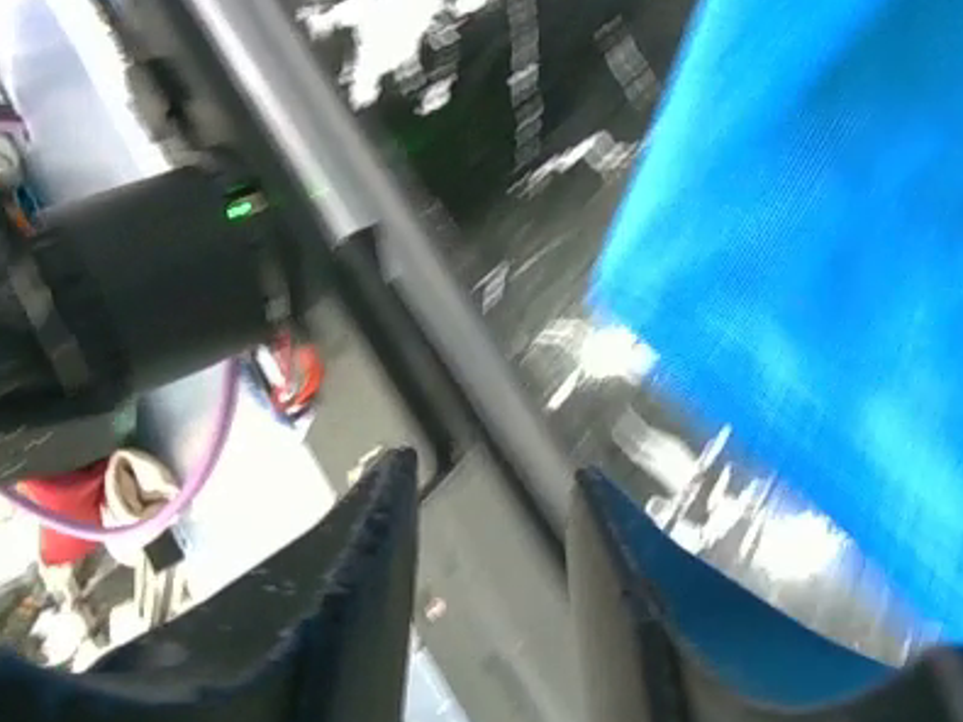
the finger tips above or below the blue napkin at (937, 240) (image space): below
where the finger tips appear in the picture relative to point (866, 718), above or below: above
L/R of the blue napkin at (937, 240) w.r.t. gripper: right
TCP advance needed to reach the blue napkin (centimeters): 1.3
